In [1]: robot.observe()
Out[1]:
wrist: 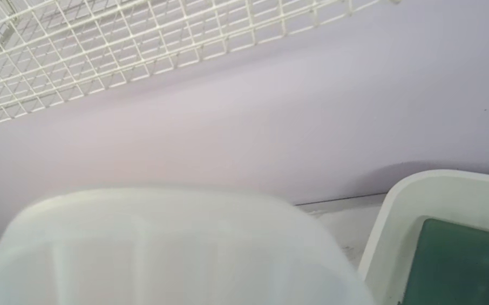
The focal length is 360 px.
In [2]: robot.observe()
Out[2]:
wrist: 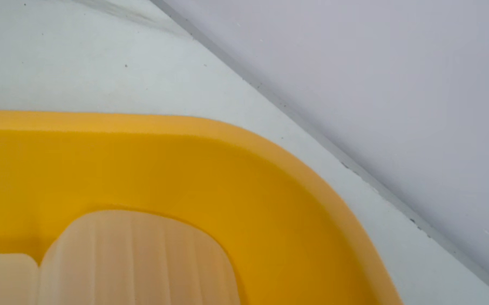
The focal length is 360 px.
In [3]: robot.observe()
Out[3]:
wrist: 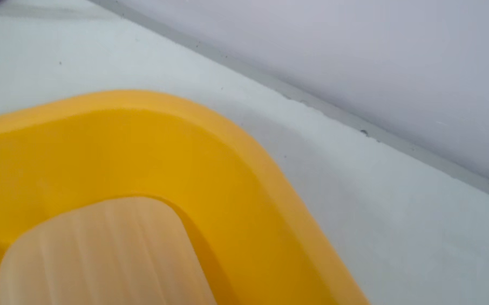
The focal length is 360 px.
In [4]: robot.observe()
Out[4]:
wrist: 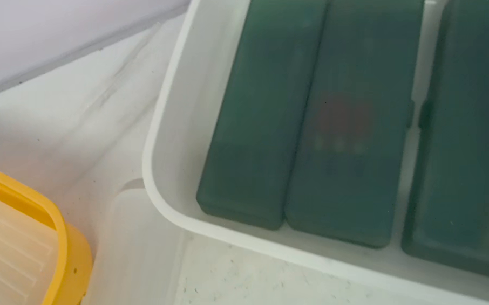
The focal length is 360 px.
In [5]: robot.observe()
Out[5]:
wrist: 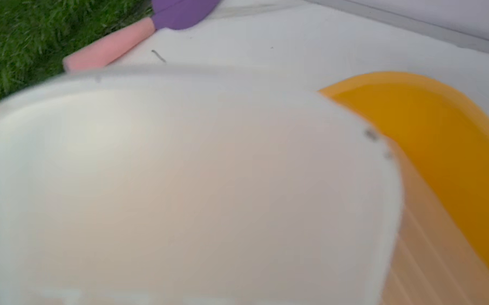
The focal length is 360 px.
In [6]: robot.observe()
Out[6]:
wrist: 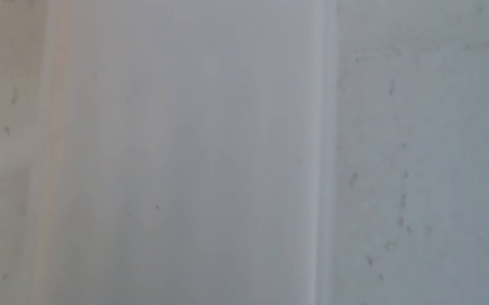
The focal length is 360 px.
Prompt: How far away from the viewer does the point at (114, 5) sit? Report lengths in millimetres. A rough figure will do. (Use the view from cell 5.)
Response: I'd estimate 383 mm.

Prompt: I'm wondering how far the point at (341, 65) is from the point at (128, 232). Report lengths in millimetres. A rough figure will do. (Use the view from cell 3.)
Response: Estimated: 174 mm.

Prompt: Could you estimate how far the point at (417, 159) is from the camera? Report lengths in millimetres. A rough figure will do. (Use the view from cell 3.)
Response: Maybe 227 mm.

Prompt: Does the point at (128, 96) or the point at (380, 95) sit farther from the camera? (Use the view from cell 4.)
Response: Farther: the point at (128, 96)

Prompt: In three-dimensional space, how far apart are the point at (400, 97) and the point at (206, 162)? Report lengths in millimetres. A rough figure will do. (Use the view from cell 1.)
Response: 218 mm or so.

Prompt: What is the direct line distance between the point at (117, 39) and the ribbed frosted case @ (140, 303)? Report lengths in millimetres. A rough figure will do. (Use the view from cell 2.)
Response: 177 mm

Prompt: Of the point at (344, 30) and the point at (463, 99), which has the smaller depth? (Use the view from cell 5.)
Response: The point at (463, 99), I think.

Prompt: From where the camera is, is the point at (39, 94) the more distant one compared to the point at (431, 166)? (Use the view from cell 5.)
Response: no

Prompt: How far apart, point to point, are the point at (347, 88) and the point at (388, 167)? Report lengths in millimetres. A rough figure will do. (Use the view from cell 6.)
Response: The distance is about 25 mm.

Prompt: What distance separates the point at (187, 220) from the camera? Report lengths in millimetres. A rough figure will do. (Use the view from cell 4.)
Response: That's 237 mm.

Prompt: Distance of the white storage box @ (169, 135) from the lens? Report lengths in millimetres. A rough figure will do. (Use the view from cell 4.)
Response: 282 mm from the camera.

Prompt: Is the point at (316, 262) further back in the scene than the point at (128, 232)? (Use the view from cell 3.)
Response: no

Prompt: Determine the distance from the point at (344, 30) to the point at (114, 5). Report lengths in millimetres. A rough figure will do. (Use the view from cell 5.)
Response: They're about 231 mm apart.

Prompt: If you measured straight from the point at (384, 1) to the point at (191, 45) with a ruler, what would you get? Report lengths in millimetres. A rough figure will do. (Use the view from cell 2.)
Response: roughly 117 mm

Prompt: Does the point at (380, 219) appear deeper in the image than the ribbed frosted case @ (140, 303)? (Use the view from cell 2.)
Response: yes

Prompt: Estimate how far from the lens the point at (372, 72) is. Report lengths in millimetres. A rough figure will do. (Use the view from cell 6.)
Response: It's roughly 124 mm from the lens.

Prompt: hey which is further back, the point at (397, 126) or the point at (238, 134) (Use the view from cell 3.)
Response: That's the point at (397, 126).

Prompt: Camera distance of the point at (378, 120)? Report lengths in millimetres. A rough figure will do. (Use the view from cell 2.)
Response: I'd estimate 257 mm.

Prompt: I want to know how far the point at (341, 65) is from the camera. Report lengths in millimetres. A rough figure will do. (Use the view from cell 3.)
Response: The point at (341, 65) sits about 254 mm away.

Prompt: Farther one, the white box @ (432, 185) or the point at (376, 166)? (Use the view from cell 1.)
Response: The point at (376, 166) sits farther back.

